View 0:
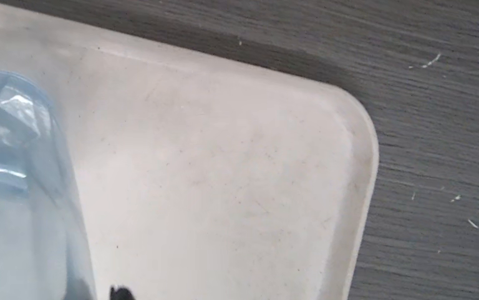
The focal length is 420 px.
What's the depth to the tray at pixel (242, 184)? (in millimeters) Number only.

228

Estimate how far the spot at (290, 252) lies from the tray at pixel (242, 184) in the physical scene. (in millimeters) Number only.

44

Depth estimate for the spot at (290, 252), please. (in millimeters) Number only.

247

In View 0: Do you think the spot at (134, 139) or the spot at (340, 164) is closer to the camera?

spot at (134, 139)

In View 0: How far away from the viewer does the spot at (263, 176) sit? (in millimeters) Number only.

232

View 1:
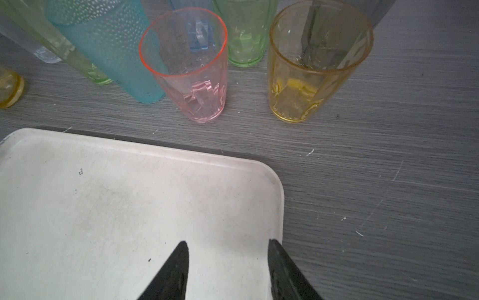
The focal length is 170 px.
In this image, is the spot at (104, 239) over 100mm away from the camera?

Yes

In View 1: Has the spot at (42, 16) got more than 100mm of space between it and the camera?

Yes

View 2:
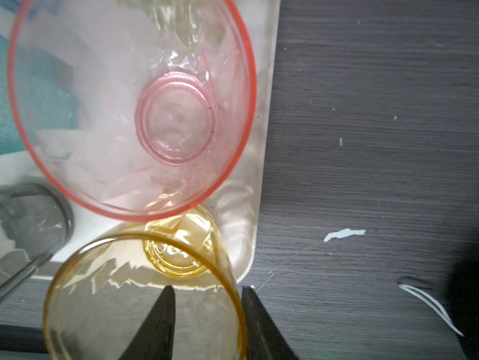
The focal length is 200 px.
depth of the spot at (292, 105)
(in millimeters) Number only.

161

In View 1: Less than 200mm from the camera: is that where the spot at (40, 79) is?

No

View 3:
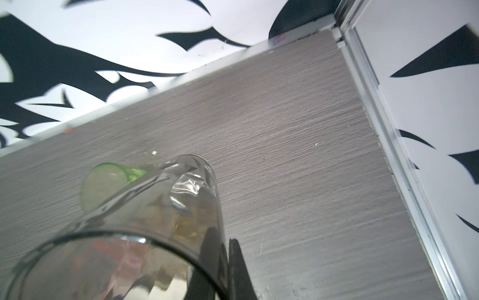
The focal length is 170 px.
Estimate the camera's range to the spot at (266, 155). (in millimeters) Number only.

319

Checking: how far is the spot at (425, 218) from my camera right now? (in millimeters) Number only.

301

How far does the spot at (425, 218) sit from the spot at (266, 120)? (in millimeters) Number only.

327

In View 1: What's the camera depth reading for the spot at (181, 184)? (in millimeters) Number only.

201

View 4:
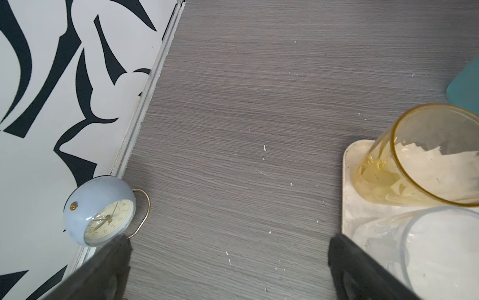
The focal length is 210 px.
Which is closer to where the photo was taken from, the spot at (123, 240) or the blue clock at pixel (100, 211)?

spot at (123, 240)

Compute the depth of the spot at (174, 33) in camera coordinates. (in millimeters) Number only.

450

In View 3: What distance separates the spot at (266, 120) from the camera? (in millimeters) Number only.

330

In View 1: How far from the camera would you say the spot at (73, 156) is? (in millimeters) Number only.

228

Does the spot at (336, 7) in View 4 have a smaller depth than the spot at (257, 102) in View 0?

No

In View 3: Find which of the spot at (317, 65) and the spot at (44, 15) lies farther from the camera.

spot at (317, 65)

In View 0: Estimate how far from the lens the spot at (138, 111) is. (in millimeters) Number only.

199

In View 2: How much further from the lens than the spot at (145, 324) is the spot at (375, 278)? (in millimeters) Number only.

119

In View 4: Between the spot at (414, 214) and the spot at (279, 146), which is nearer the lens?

spot at (414, 214)

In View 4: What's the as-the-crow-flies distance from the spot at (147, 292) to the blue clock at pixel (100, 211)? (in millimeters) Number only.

133

